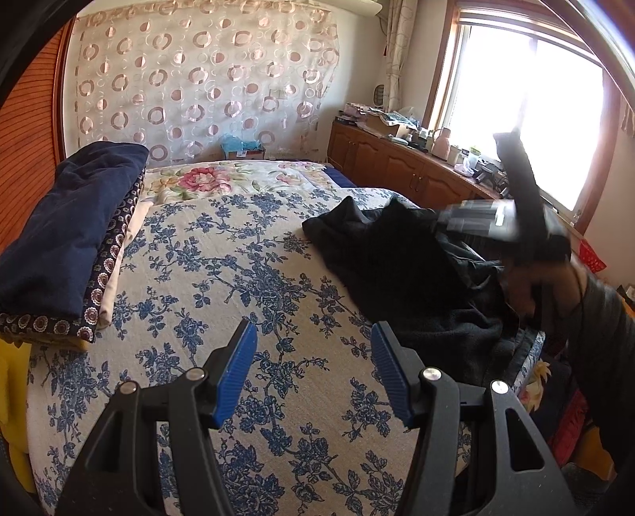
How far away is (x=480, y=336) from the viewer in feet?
0.657

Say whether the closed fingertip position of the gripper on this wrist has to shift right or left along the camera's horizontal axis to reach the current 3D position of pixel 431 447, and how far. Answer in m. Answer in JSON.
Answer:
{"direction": "right", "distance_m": 0.030}

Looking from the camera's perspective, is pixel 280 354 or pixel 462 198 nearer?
pixel 280 354

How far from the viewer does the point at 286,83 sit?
5.199ft

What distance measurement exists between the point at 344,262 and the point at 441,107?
2.023 meters

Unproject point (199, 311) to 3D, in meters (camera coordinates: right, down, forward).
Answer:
(-0.108, 0.043, 0.206)

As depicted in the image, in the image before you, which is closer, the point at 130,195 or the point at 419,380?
the point at 419,380

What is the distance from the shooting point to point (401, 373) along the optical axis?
7.6 centimetres

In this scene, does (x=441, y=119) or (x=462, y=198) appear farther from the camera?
(x=441, y=119)

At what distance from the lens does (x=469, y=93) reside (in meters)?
1.253

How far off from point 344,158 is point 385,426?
84.69 inches

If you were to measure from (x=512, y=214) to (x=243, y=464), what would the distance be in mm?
267

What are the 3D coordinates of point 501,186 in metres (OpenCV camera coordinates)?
(1.081, -0.453, 1.061)

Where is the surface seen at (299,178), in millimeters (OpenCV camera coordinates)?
(-80, -442, 1202)

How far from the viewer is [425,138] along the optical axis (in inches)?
61.70

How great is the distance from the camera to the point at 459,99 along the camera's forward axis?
1347 mm

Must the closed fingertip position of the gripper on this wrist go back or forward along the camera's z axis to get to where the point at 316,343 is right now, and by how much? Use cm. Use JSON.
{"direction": "forward", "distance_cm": 7.4}

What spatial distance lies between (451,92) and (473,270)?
1.995m

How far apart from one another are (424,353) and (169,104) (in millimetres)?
2050

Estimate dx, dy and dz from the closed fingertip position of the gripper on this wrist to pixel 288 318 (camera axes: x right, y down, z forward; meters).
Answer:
(-0.024, 0.015, 0.090)

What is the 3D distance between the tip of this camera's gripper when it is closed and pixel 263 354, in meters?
0.081

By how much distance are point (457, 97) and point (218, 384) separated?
7.256ft

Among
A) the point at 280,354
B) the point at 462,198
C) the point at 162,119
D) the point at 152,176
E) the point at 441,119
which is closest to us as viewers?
the point at 280,354

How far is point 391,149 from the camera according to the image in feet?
5.015

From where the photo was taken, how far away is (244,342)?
0.318ft

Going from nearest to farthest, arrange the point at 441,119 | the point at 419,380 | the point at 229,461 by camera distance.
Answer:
the point at 419,380, the point at 229,461, the point at 441,119

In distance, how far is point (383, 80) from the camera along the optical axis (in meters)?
1.742
